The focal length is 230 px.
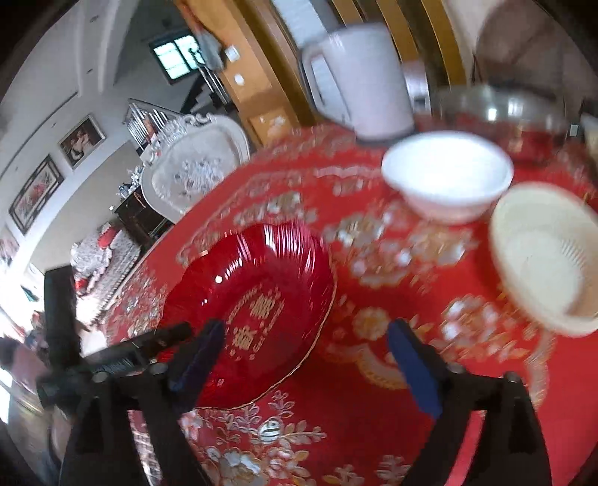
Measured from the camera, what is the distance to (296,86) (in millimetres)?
925

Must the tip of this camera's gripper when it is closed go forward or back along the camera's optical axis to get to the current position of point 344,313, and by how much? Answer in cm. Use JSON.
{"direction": "forward", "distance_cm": 6.0}

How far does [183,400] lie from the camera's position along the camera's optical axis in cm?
6.1

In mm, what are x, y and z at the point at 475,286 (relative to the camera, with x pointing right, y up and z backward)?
(141, -25, -150)

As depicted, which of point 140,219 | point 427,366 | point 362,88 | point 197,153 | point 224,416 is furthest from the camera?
point 140,219

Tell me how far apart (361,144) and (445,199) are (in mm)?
306

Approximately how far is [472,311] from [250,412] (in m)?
0.195

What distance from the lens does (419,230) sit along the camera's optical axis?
215mm

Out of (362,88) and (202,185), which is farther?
(202,185)

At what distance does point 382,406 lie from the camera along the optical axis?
0.126 meters

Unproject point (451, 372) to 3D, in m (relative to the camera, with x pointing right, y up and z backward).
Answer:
(0.053, -0.042, -0.063)

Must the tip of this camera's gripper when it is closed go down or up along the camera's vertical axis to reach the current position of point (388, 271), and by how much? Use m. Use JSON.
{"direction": "up", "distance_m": 0.023}

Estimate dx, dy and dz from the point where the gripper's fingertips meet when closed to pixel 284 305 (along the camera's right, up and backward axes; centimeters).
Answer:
(-2.1, -1.1, -8.9)

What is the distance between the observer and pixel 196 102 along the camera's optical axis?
3.319m

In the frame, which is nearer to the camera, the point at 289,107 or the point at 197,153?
the point at 197,153

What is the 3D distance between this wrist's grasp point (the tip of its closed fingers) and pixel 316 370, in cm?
6.3

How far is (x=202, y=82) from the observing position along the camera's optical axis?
319.6cm

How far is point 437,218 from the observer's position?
0.212 meters

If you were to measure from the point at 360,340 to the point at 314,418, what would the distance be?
0.231ft

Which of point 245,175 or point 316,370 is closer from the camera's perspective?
point 316,370

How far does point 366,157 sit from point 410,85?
65.6 cm

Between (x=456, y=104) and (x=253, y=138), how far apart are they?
4.110 ft

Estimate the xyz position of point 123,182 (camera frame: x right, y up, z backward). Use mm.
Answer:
(-3098, 1268, -2851)

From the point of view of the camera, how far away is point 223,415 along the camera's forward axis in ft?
0.517

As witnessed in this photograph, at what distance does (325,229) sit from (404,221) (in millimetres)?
94

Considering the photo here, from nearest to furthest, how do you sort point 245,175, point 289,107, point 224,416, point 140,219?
point 224,416, point 245,175, point 289,107, point 140,219

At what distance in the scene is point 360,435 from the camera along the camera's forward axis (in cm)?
11.6
